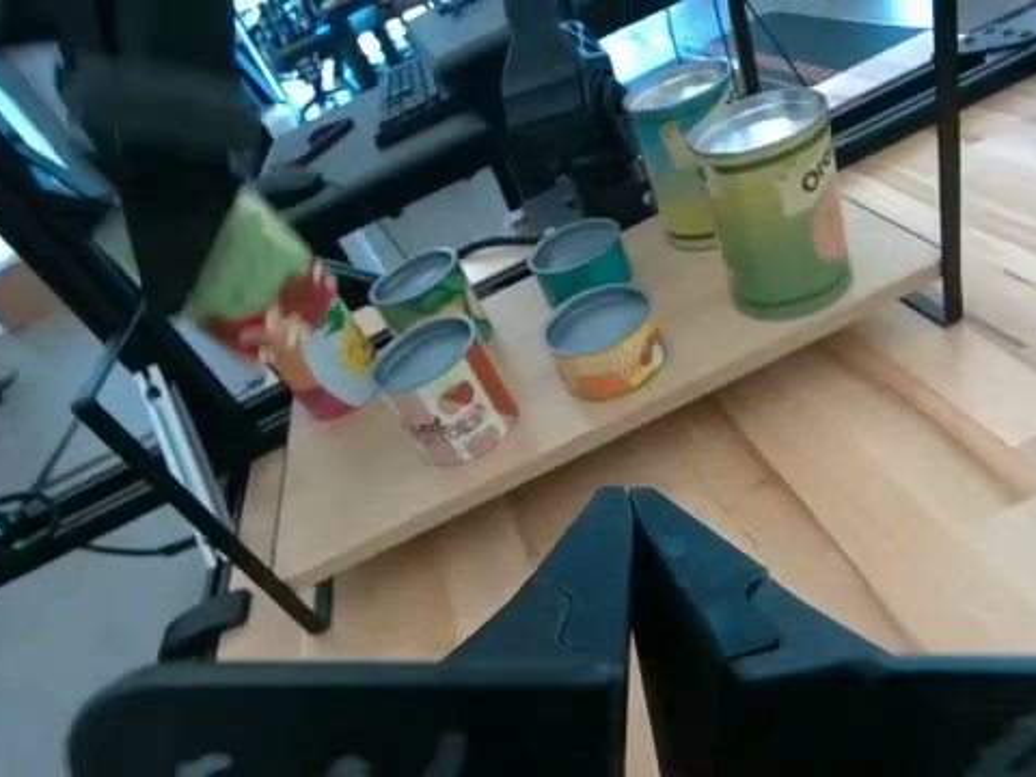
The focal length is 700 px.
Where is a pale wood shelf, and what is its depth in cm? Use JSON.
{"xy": [791, 344], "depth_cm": 37.7}
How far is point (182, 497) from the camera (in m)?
0.326
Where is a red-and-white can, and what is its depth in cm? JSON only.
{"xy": [447, 389], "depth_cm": 36.7}
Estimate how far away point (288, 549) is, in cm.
39.0
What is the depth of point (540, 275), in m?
0.456
